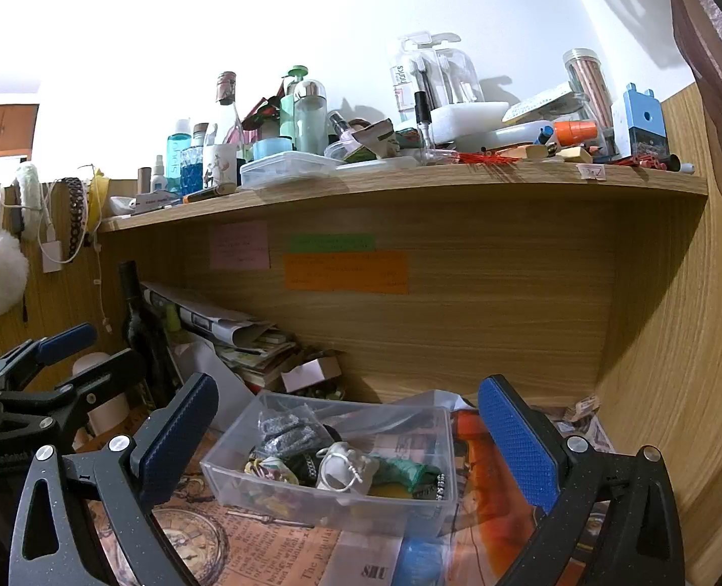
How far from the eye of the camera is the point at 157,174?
15.16 inches

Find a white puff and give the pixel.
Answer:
[0, 272]

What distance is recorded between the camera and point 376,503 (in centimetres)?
23.1

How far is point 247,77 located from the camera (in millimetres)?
473

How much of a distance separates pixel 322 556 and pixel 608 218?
0.53 meters

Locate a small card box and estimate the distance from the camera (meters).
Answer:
[313, 373], 0.455 meters

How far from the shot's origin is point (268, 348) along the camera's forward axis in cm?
46.9

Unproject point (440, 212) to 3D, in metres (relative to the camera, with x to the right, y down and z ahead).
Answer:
(0.111, -0.111, 0.411)

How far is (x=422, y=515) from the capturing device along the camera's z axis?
0.757 feet

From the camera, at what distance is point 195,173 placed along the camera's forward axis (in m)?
0.33

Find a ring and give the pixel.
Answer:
(345, 466)

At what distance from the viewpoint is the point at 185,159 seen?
1.078 feet

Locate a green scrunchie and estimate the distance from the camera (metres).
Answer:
(398, 471), 0.288 metres

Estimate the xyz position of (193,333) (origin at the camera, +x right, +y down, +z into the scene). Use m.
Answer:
(-0.267, 0.065, 0.444)

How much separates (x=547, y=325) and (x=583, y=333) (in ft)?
0.21

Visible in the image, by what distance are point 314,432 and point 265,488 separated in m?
0.10

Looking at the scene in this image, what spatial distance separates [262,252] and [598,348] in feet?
1.90

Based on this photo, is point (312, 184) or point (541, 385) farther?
point (541, 385)

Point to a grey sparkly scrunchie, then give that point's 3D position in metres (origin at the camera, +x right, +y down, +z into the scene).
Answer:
(287, 434), at (-0.083, 0.163, 0.326)

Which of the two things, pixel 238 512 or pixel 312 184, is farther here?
pixel 238 512

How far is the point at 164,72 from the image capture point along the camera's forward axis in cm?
53.2

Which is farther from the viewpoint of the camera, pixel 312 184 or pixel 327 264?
pixel 327 264
